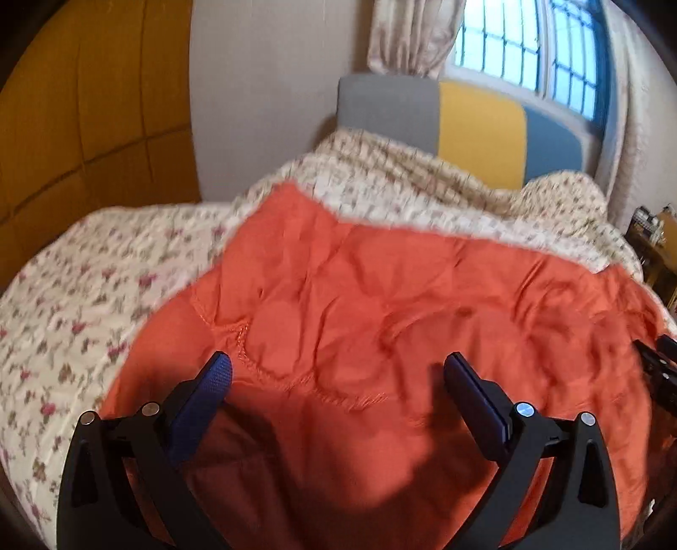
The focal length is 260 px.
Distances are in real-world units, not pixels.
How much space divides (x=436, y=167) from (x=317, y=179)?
462mm

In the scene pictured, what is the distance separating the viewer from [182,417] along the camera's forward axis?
0.063 meters

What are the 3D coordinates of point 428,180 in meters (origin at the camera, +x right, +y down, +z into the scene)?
(0.312, -0.356, 0.828)

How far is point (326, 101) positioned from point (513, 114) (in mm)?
859

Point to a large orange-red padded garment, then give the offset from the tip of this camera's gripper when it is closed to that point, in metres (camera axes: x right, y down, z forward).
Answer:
[381, 305], offset (0.026, -0.021, 0.027)

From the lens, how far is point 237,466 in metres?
0.086

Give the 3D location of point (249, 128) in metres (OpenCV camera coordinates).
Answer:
(-0.493, -0.840, 1.192)

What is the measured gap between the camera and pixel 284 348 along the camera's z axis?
129mm

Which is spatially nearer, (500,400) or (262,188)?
(500,400)

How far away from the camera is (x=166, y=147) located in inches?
41.49

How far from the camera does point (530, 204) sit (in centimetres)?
80.1

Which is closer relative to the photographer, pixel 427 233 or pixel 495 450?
pixel 495 450

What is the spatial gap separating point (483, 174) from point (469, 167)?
0.211ft

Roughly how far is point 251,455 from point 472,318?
0.133m

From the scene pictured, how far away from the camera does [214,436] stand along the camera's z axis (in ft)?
0.309

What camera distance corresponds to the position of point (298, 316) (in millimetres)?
142

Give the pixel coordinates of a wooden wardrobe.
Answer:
(85, 105)

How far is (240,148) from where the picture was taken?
1273 mm

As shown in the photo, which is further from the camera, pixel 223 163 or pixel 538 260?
pixel 223 163

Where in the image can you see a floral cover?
[85, 296]
